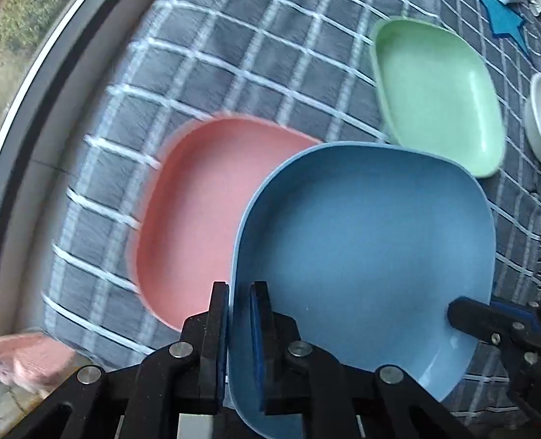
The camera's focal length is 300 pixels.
Do you have the grey checked cloth in sight? Return a boolean.
true
Find a green plate. Give the pixel, then the depth in m.
(x=434, y=118), 0.250 m
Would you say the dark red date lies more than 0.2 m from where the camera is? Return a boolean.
not found
From where this photo was taken, how far away is the point at (x=336, y=325)? In m, please. Digits only.
0.147
